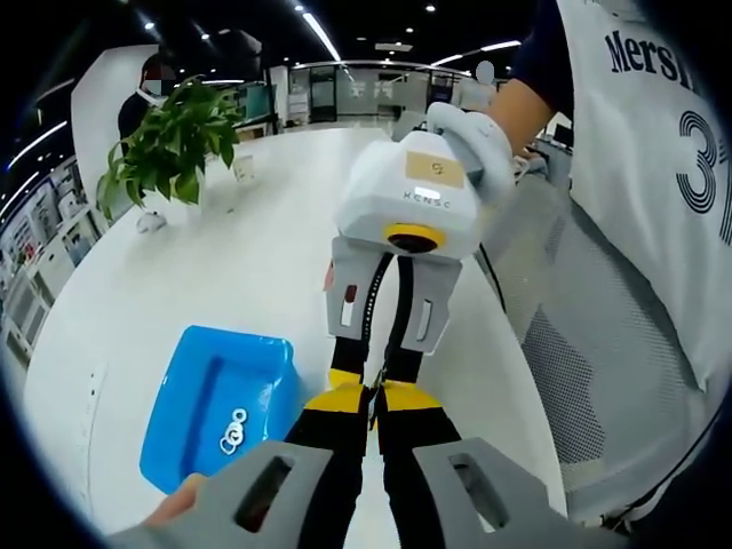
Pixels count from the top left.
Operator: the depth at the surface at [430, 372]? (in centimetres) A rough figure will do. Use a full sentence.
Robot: The picture puts the surface at [430, 372] at a depth of 22 centimeters.
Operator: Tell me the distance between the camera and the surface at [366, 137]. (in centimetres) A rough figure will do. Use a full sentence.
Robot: Relative to the camera, the surface at [366, 137] sits at a depth of 108 centimeters.
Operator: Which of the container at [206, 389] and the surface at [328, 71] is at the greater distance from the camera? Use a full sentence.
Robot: Between the container at [206, 389] and the surface at [328, 71], the one lying at greater depth is the surface at [328, 71].
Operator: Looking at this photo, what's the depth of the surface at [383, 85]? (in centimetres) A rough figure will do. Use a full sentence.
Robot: The surface at [383, 85] is at a depth of 448 centimeters.
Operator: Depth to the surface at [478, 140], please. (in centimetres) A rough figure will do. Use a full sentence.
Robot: From the lens, the surface at [478, 140] is about 10 centimeters away.
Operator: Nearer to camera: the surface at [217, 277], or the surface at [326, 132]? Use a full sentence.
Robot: Of the two, the surface at [217, 277] and the surface at [326, 132], the one nearest the camera is the surface at [217, 277].
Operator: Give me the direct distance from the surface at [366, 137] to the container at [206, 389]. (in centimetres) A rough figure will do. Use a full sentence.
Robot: The surface at [366, 137] and the container at [206, 389] sit about 122 centimeters from each other.
